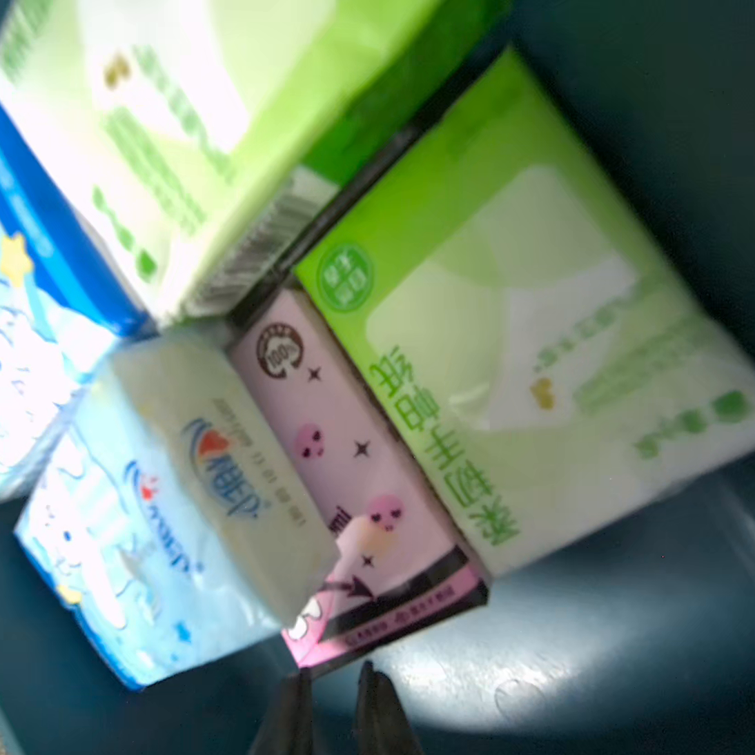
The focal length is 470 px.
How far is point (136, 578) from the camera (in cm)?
9.0
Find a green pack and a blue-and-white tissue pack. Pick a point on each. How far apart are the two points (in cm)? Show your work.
Green pack: at (557, 381), depth ≈ 7.5 cm
Blue-and-white tissue pack: at (171, 530), depth ≈ 8.3 cm
Difference across the image ≈ 6.9 cm
Depth difference = 8.3 - 7.5 = 0.8 cm
Straight-line distance = √(difference across the image² + depth difference²) = √(6.9² + 0.8²) = 6.9 cm
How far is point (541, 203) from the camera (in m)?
0.074
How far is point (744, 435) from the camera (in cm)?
6.7
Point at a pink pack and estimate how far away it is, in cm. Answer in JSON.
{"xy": [410, 576], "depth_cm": 8.9}
